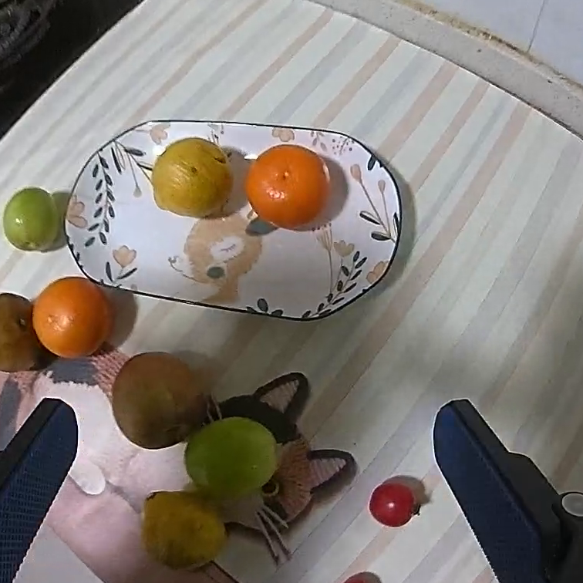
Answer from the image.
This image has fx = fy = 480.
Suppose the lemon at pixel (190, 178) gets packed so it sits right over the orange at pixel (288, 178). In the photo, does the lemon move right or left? right
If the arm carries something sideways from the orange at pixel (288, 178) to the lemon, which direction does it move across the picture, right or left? left
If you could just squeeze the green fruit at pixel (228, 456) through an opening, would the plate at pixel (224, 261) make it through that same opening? no
